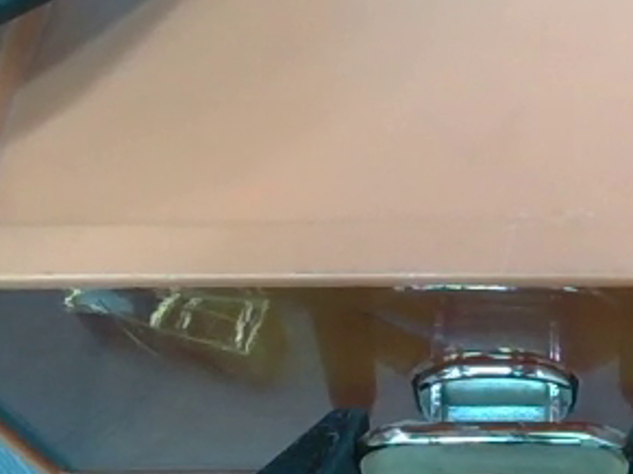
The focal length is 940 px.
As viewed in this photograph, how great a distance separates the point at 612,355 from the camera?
11.9cm

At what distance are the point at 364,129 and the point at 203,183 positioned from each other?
0.022 metres

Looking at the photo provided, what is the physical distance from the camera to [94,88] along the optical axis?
0.448ft

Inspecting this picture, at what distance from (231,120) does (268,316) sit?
0.028 m

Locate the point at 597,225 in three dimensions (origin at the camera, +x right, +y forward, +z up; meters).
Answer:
(0.033, 0.108, 0.002)

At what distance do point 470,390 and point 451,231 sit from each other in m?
0.022

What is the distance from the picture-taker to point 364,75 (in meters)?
0.131

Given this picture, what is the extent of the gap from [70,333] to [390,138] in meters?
0.048

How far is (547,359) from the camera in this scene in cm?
12.0

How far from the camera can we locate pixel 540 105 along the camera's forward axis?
0.123m

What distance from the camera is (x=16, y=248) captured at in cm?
12.1

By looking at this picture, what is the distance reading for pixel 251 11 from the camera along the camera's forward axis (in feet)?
0.461

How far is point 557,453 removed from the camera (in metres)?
0.114

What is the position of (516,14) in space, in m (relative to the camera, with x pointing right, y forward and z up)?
(0.028, 0.133, 0.031)

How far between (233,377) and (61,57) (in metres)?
0.050

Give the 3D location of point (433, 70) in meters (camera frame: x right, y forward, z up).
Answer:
(0.016, 0.129, 0.022)

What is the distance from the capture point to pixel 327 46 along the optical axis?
0.442 ft

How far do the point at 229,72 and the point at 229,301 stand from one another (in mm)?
34
